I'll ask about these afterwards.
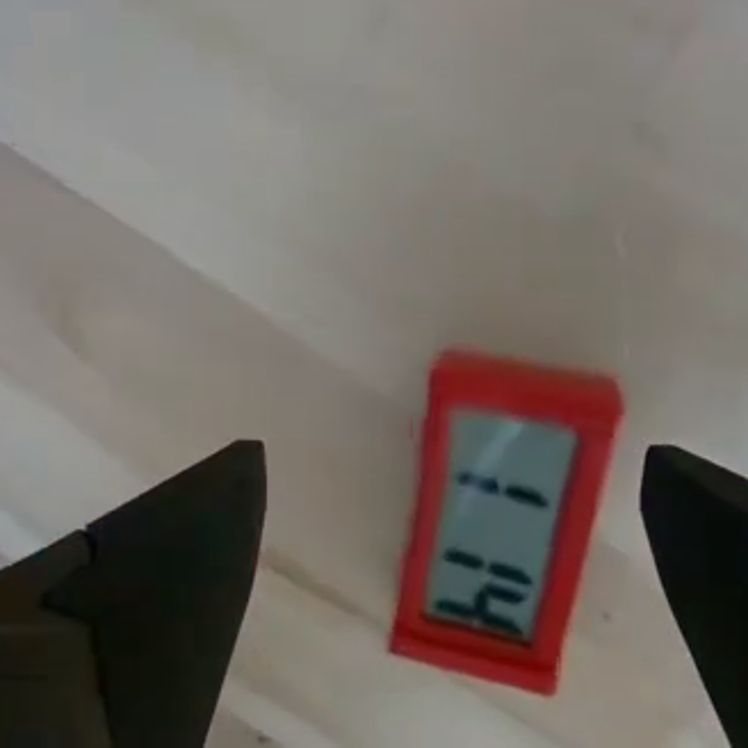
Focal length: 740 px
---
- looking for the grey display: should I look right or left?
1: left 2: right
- 2
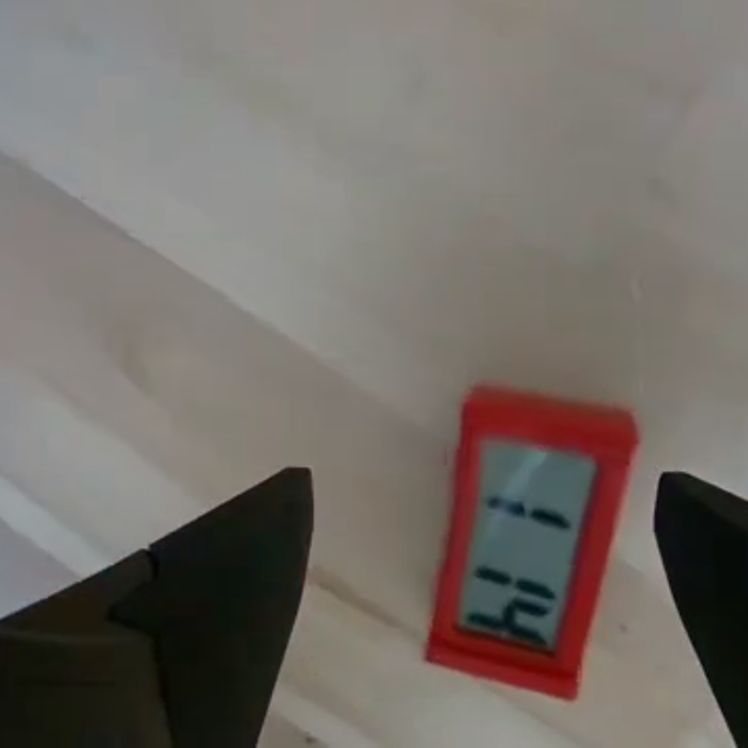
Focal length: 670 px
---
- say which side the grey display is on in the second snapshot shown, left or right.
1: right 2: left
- 1
